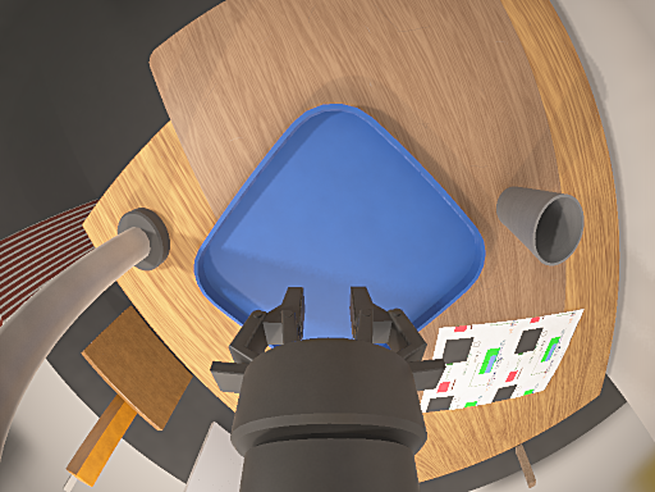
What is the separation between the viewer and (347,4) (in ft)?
0.748

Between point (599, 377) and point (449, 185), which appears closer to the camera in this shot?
point (449, 185)

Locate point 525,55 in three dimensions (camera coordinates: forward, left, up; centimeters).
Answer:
(22.5, -24.0, 23.1)

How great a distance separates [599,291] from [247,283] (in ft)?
1.950

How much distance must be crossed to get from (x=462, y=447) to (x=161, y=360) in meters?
1.883

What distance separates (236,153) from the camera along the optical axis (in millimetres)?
299

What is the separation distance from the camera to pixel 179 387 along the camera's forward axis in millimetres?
1626

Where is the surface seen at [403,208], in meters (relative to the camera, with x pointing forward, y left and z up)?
(0.307, -0.086, 0.043)

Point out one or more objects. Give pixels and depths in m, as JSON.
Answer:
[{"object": "cup", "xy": [552, 226], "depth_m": 0.248}, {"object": "tray", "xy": [339, 229], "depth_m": 0.321}]

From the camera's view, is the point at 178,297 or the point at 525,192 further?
the point at 178,297

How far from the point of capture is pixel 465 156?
0.282 m

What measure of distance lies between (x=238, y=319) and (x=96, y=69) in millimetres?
1837

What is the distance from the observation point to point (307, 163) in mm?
296

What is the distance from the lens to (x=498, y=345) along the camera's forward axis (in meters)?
0.374

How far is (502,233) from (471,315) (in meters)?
0.125

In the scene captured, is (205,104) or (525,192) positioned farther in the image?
(205,104)

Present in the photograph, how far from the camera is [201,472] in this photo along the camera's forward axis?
5.133 ft

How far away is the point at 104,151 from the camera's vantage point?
1223 millimetres
